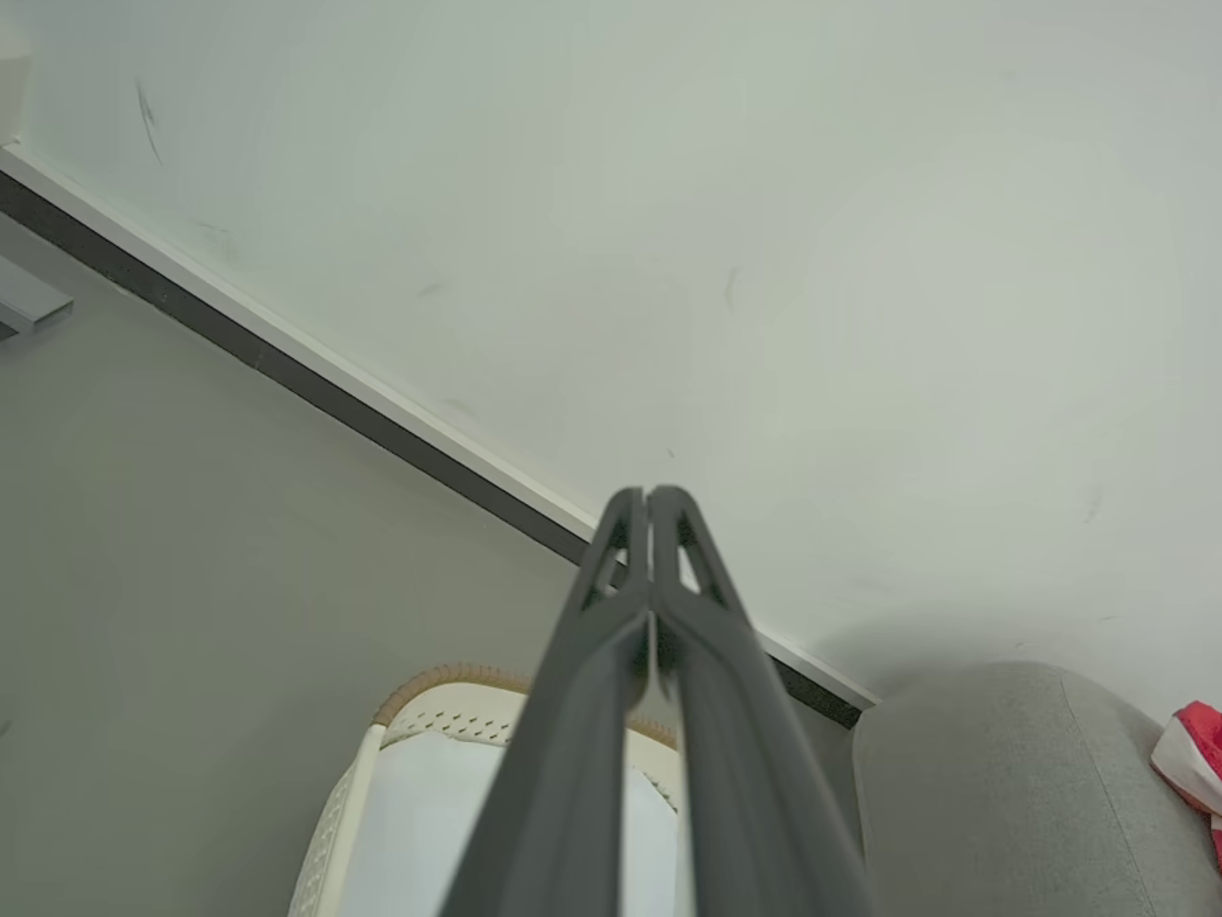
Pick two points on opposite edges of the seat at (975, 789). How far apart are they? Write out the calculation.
Actual size ≈ 27.2 cm
Endpoints: (856, 789), (1170, 789)
Size in the image = 1170 - 856 = 314 px
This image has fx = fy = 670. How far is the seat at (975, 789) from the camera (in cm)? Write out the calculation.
Depth = focal length * actual size / size in the image = 670 * 27.2 / 314 = 58.0 cm
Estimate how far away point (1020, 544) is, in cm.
71.6
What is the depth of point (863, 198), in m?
0.533
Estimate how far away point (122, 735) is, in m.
0.436
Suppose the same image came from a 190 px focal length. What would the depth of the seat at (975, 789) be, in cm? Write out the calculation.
Depth = focal length * actual size / size in the image = 190 * 27.2 / 314 = 16.5 cm
